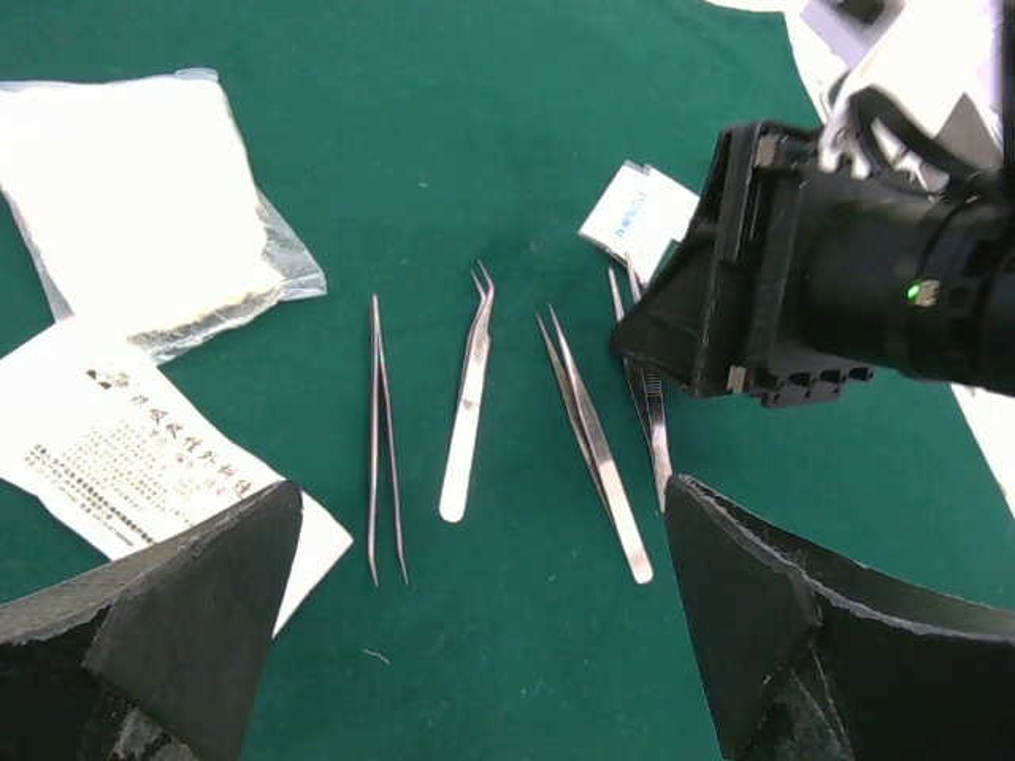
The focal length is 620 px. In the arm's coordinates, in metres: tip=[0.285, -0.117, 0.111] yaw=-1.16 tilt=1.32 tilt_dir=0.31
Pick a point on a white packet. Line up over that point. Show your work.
White packet: pixel (156, 241)
Spot straight below the gripper: (393, 560)
Offset right in the image ≈ -0.101 m
Offset up in the image ≈ 0.104 m
Image right, in the arm's axes = (cos(yaw), sin(yaw)) = (cos(-1.16), sin(-1.16)) = (0.399, -0.917)
Image up, in the arm's axes = (-sin(yaw), cos(yaw)) = (0.917, 0.399)
Move = offset right × image right + offset up × image up = -0.101 × (0.399, -0.917) + 0.104 × (0.917, 0.399) = (0.055, 0.134) m
Target = tip + move = (0.285, -0.117) + (0.055, 0.134) = (0.340, 0.017) m
Length of the move = √(0.055² + 0.134²) = 0.145 m
Already lined up (within 0.02 m)? 0.145 ≥ 0.02, so no
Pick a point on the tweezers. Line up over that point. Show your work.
Tweezers: pixel (478, 347)
Spot straight below the gripper: (393, 560)
Offset right in the image ≈ 0.031 m
Offset up in the image ≈ 0.096 m
Image right, in the arm's axes = (cos(yaw), sin(yaw)) = (cos(-1.16), sin(-1.16)) = (0.399, -0.917)
Image up, in the arm's axes = (-sin(yaw), cos(yaw)) = (0.917, 0.399)
Move = offset right × image right + offset up × image up = 0.031 × (0.399, -0.917) + 0.096 × (0.917, 0.399) = (0.100, 0.010) m
Target = tip + move = (0.285, -0.117) + (0.100, 0.010) = (0.385, -0.107) m
Length of the move = √(0.100² + 0.010²) = 0.100 m
Already lined up (within 0.02 m)? 0.100 ≥ 0.02, so no
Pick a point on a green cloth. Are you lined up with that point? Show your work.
Green cloth: pixel (428, 138)
Spot straight below the gripper: (393, 560)
Offset right in the image ≈ 0.000 m
Offset up in the image ≈ 0.215 m
Image right, in the arm's axes = (cos(yaw), sin(yaw)) = (cos(-1.16), sin(-1.16)) = (0.399, -0.917)
Image up, in the arm's axes = (-sin(yaw), cos(yaw)) = (0.917, 0.399)
Move = offset right × image right + offset up × image up = 0.000 × (0.399, -0.917) + 0.215 × (0.917, 0.399) = (0.197, 0.086) m
Target = tip + move = (0.285, -0.117) + (0.197, 0.086) = (0.482, -0.031) m
Length of the move = √(0.197² + 0.086²) = 0.215 m
Lined up (within 0.02 m)? 0.215 ≥ 0.02, so no
